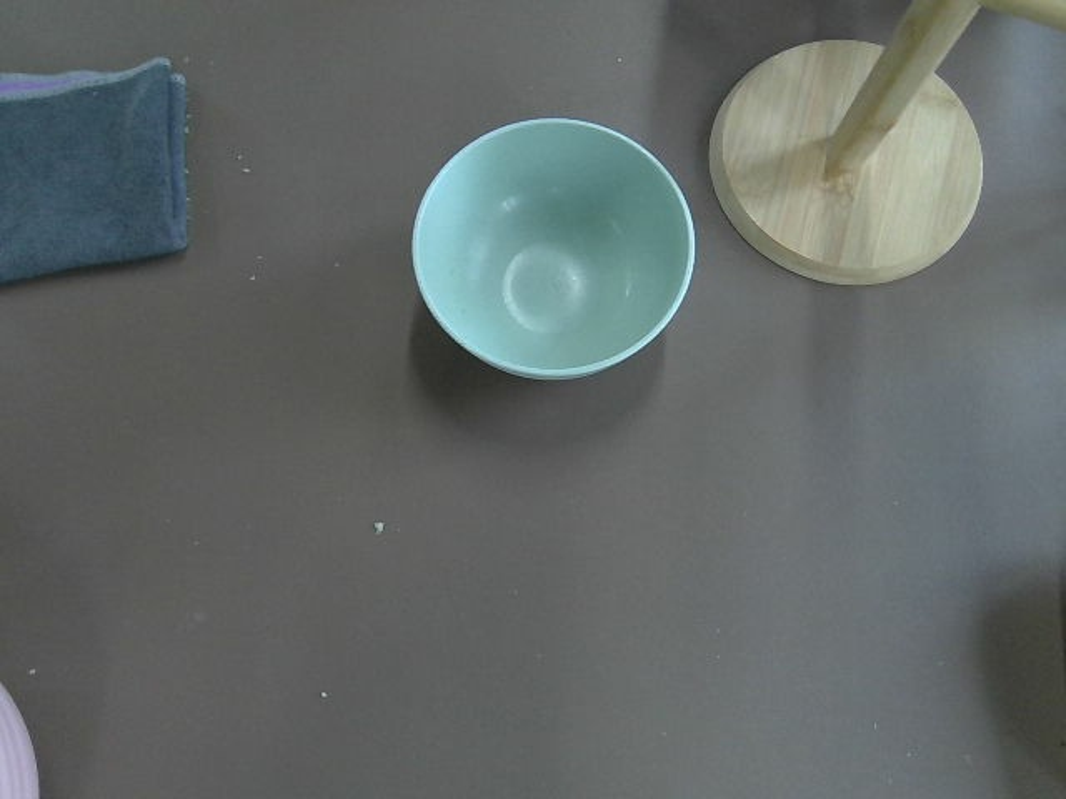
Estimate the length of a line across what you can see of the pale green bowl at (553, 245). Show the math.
True size ≈ 13.2 cm
Edge pixels: (459, 153), (648, 342)
Size in pixels = √((648 − 459)² + (342 − 153)²) = 267 px
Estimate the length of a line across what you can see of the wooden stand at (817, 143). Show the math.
True size ≈ 14.8 cm
Edge pixels: (709, 146), (978, 140)
Size in pixels = √((978 − 709)² + (146 − 140)²) = 269 px
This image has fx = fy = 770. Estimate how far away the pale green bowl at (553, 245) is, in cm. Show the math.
Distance from the camera = focal length × true size / size in pixels = 770 × 13.2 / 267 = 38.1 cm
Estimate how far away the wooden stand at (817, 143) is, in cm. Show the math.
Distance from the camera = focal length × true size / size in pixels = 770 × 14.8 / 269 = 42.4 cm
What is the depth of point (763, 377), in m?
0.405
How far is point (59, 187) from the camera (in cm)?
43.1
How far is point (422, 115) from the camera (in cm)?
45.1
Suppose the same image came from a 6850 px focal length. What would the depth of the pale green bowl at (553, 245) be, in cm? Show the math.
Distance from the camera = focal length × true size / size in pixels = 6850 × 13.2 / 267 = 338.7 cm
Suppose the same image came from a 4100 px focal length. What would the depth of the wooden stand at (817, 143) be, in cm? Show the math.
Distance from the camera = focal length × true size / size in pixels = 4100 × 14.8 / 269 = 225.6 cm
